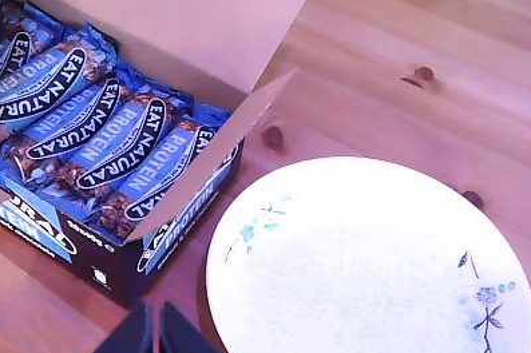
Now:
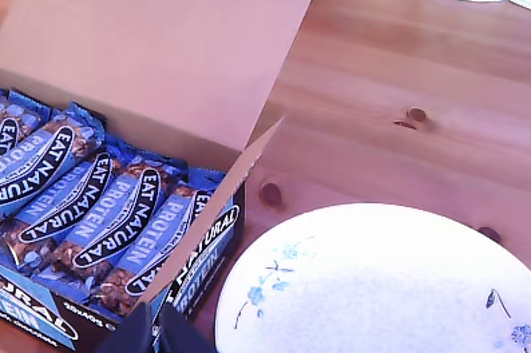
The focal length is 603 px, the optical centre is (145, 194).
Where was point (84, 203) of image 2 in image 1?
[91, 127]
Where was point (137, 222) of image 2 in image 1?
[140, 151]
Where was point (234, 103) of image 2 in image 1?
[250, 45]
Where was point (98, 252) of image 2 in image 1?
[101, 175]
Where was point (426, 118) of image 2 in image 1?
[432, 77]
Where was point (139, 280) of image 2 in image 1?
[138, 206]
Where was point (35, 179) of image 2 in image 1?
[45, 98]
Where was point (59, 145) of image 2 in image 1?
[71, 66]
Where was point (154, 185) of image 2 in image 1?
[159, 116]
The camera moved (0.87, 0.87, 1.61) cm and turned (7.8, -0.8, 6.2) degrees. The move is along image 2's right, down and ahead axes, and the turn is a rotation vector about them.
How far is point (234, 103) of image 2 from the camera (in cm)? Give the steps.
In image 1: (250, 45)
Lens distortion: small
Without the rotation = (250, 45) rotated by (-7.8, 0.8, -6.2) degrees = (244, 119)
Parallax in y = 119 - 103 = 16 px
Pixels from centre = 119 - 194 = -75 px
Depth = (focal length · move down - pixels from centre · move ahead) / parallax = (603 · 0.87 - (-75) · 1.61) / 16 = (524.61 - (-120.75)) / 16 = 645.36 / 16 = 40.3 cm
